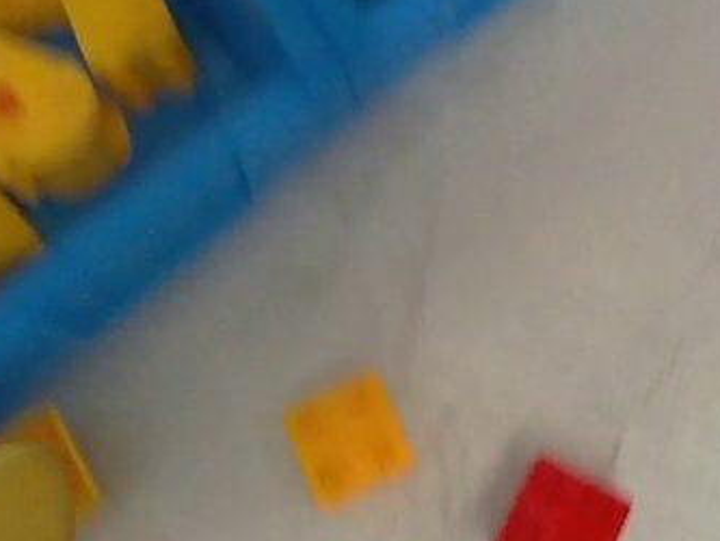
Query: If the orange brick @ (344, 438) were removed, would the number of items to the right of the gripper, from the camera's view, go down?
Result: no
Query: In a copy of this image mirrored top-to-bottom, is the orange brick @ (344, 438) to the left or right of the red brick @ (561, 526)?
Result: left
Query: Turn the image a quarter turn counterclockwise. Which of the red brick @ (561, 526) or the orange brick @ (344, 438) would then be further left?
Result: the orange brick
